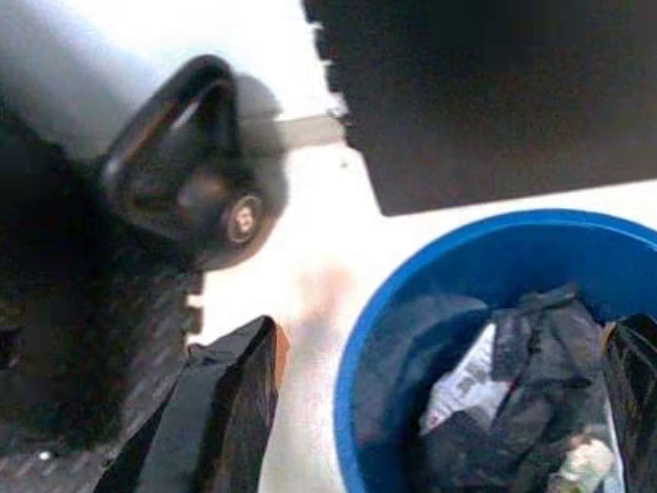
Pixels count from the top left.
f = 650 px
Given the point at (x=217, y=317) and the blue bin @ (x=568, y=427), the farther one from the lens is the point at (x=217, y=317).
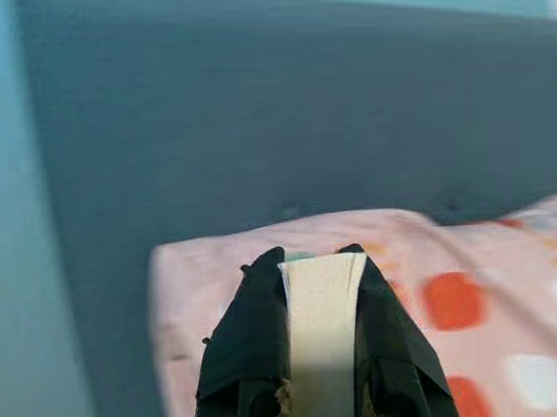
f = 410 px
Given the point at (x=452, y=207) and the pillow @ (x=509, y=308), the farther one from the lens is the point at (x=452, y=207).
